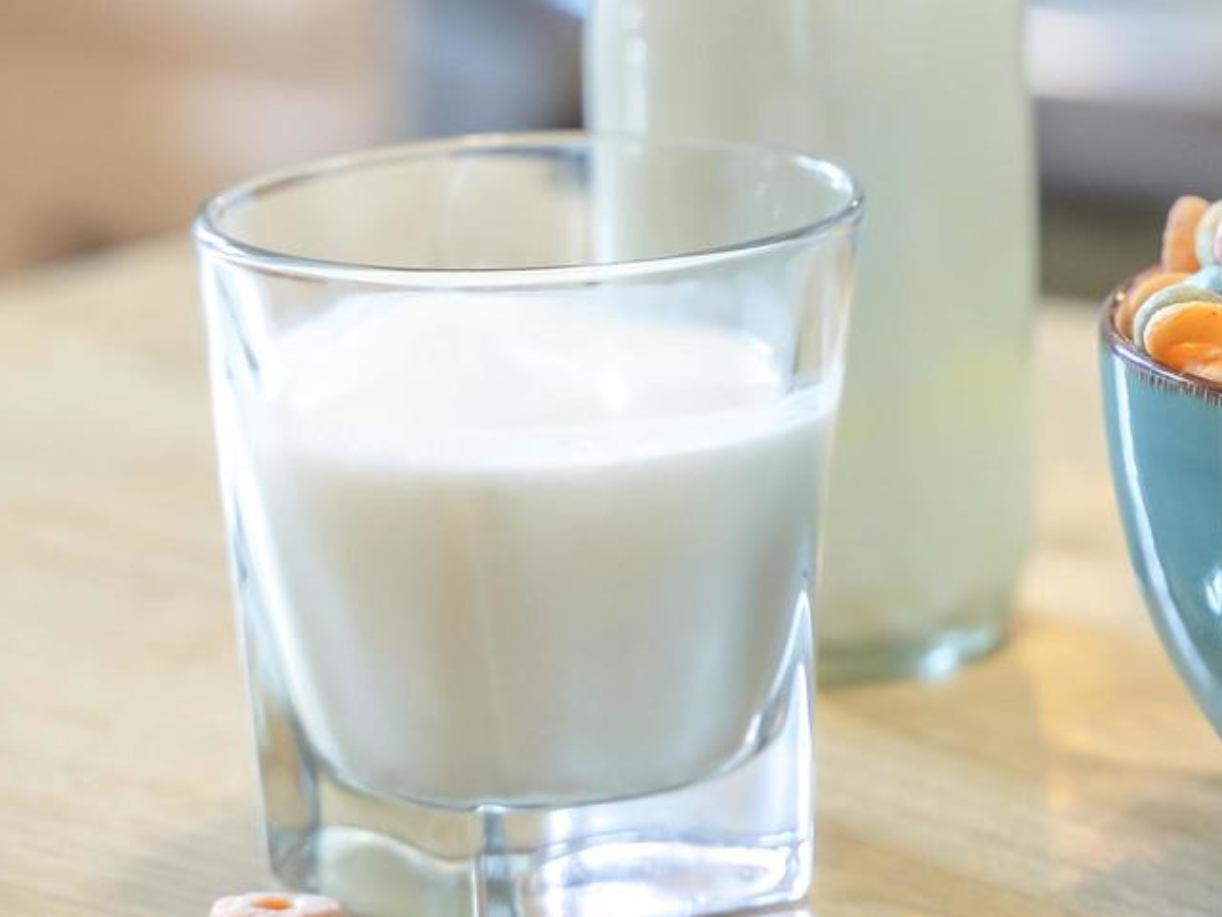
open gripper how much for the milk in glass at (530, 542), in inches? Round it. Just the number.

3

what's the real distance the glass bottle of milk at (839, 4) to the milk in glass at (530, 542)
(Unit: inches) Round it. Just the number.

5

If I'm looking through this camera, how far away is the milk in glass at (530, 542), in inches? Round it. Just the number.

28

